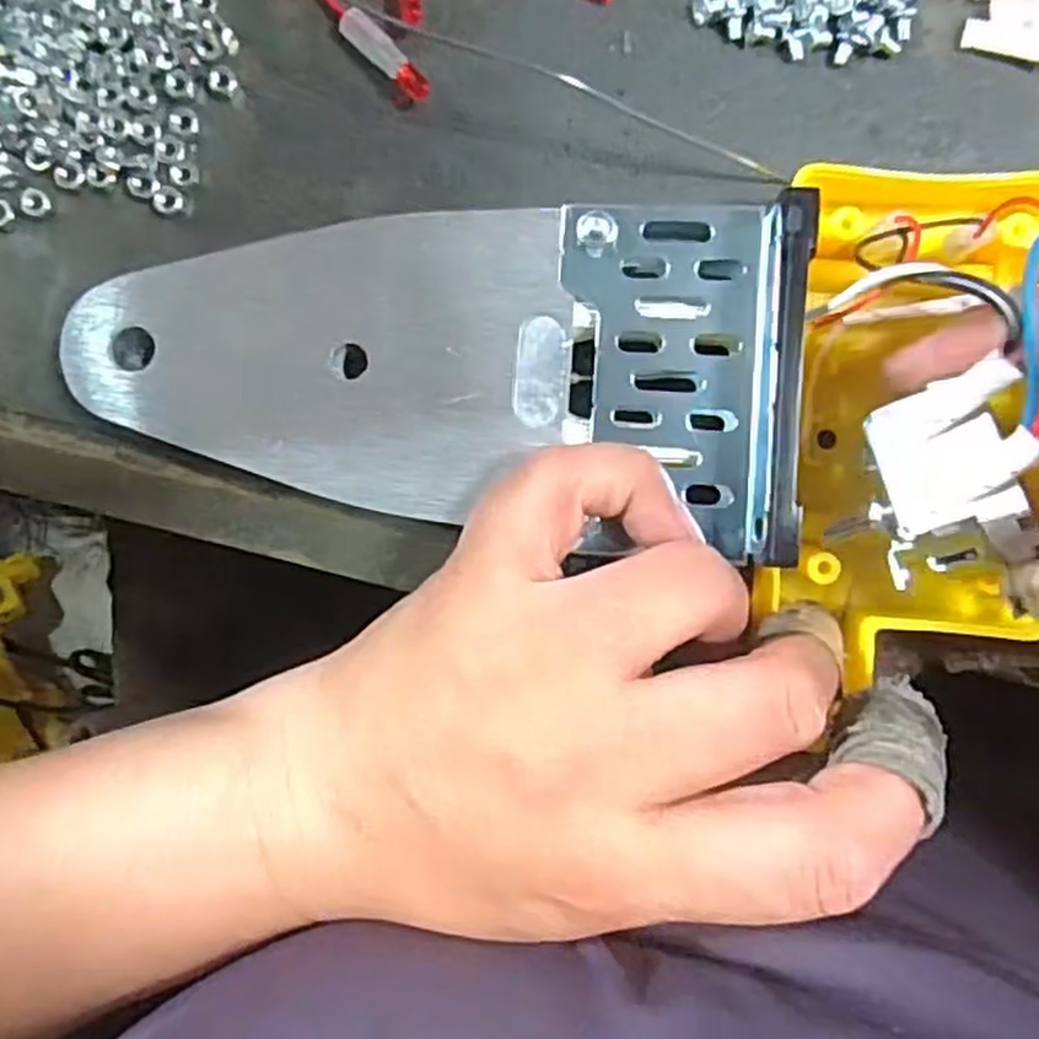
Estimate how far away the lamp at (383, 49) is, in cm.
20.9
